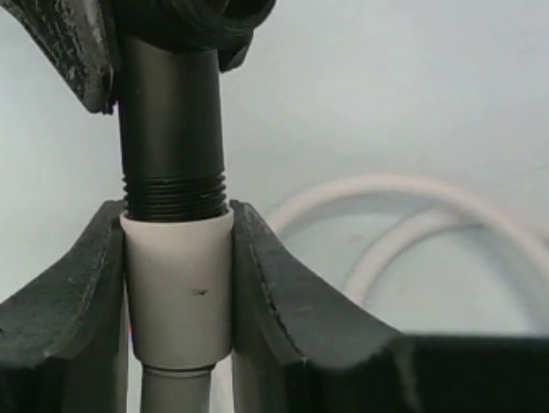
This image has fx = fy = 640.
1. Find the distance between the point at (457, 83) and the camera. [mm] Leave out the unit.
478
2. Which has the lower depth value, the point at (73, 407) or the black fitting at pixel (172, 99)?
point at (73, 407)
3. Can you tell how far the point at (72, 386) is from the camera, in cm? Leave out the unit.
6.8
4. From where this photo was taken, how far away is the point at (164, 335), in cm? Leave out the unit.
12.2
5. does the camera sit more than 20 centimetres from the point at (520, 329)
yes
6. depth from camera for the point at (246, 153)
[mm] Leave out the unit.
411
